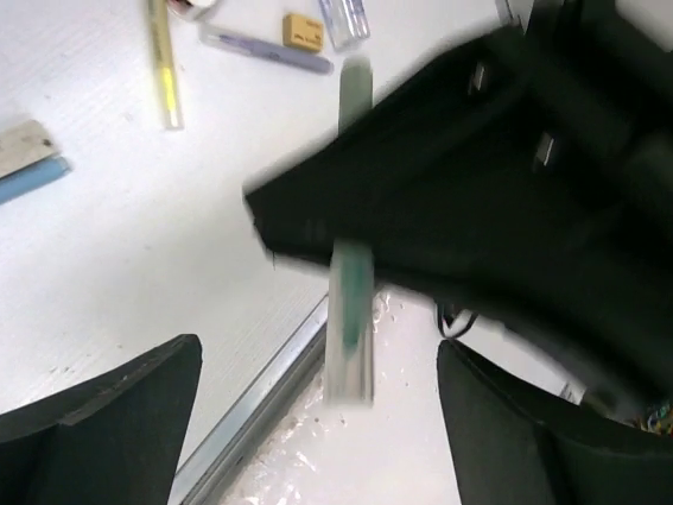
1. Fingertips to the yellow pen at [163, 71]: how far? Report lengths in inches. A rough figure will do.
~10 inches
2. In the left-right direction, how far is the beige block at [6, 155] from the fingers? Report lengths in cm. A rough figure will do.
left by 18 centimetres
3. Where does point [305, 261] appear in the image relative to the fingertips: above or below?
above
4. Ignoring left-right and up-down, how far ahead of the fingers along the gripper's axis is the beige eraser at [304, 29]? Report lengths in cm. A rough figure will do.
~31 centimetres
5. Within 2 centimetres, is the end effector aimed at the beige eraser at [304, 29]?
no
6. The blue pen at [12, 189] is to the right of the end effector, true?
no
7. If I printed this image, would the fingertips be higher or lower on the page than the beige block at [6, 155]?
lower
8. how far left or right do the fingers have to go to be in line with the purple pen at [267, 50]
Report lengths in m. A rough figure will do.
left by 0.05 metres
